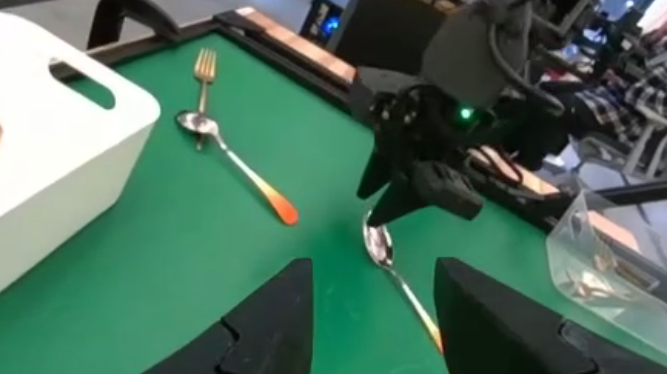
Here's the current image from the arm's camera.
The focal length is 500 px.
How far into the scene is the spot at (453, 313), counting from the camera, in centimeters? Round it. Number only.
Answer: 9
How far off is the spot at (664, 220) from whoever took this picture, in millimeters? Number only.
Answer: 679
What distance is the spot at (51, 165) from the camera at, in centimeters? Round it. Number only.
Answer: 36
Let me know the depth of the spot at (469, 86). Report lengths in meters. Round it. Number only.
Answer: 0.34
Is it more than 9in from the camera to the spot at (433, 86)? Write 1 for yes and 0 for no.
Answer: 1
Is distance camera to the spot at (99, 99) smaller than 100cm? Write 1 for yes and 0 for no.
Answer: 1
